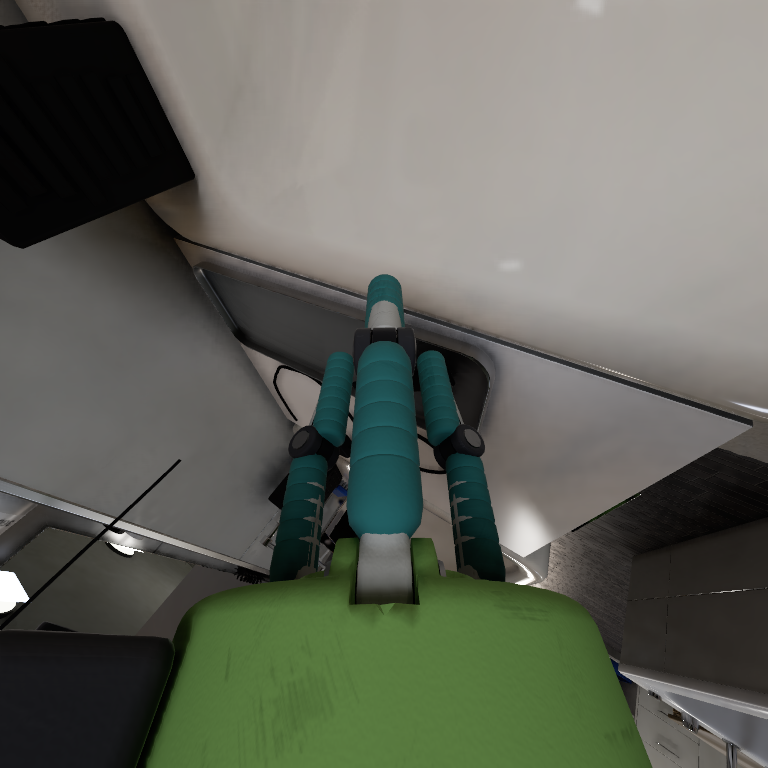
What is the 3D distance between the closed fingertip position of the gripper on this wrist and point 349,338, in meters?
0.114

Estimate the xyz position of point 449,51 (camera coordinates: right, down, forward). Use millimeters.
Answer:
(32, -162, 144)

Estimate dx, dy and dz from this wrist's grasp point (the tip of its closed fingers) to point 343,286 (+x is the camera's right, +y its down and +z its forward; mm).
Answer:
(-28, -52, 64)

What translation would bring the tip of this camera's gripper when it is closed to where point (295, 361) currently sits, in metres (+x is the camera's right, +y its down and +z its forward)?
(-0.099, -0.012, 0.196)

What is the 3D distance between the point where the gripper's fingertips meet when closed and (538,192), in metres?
0.105

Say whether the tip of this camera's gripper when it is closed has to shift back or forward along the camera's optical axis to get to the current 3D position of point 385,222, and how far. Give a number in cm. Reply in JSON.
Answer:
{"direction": "forward", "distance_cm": 3.5}

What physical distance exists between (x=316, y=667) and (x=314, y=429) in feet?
0.276

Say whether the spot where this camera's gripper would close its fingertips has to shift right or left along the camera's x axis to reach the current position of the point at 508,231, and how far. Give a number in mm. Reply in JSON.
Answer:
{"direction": "right", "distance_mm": 59}

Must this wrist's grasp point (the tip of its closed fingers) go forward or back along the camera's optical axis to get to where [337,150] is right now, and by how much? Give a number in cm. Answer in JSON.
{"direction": "forward", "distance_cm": 5.1}

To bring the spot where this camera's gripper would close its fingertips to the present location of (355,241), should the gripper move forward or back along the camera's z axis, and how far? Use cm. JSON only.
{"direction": "forward", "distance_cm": 4.1}

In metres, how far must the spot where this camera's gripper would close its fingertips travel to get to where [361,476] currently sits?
0.086

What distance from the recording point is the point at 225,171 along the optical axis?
192mm

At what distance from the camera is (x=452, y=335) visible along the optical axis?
0.179 meters

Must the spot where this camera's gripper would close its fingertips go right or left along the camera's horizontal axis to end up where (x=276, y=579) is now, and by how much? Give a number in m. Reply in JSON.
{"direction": "left", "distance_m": 0.031}

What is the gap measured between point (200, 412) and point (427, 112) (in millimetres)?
396

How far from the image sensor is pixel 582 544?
196.0 cm

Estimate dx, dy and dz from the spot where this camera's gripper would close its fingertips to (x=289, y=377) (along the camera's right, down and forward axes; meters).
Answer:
(-0.124, 0.004, 0.254)

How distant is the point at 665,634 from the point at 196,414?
199.7 centimetres

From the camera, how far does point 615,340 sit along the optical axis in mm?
125

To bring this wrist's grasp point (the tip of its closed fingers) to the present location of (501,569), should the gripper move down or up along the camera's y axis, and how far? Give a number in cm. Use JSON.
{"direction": "down", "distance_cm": 6.5}
